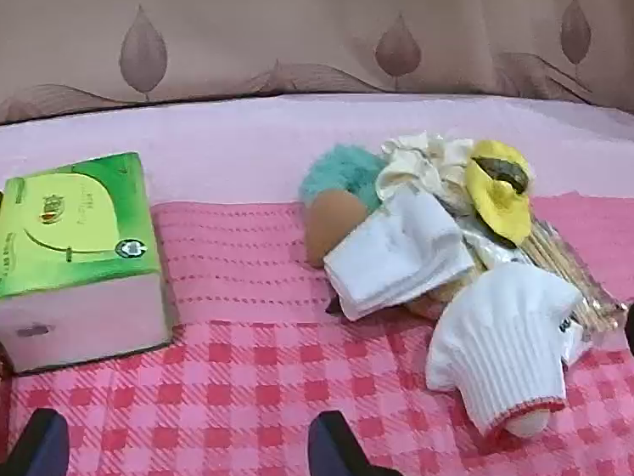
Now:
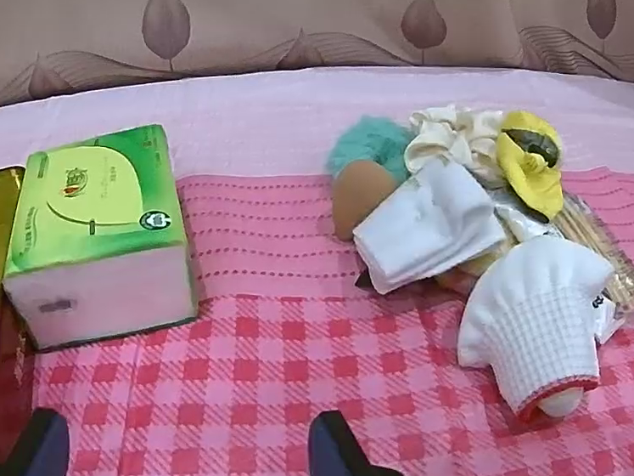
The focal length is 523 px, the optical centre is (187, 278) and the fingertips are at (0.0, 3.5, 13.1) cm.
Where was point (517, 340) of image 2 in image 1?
[484, 364]
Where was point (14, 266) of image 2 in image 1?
out of view
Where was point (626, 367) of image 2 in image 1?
[594, 388]
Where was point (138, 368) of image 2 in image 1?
[113, 392]
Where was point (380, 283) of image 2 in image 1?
[350, 310]
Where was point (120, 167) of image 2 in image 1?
[97, 195]
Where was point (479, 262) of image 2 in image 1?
[448, 288]
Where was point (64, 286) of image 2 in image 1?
[42, 312]
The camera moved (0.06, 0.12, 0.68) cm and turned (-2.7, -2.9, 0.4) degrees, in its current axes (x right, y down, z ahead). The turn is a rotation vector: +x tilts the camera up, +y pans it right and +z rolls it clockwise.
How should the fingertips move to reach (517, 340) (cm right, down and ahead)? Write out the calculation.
Match in image 1: (484, 364)
Lens distortion: too large to triangulate
Depth by eye: about 20.4 cm
Right of the camera: about 15.2 cm
Down from the camera: about 2.9 cm
Offset = (right, down, depth) - fingertips = (15.2, 2.9, 20.4) - (0.0, 3.5, 13.1) = (15.2, -0.6, 7.3) cm
Between the fingers? no
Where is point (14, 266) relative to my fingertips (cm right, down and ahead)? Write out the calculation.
Match in image 1: out of view, so can't triangulate
Depth by eye: about 25.0 cm
Right of the camera: about -8.6 cm
Down from the camera: about -0.6 cm
Offset = (right, down, depth) - fingertips = (-8.6, -0.6, 25.0) - (0.0, 3.5, 13.1) = (-8.6, -4.1, 11.9) cm
Between the fingers? no
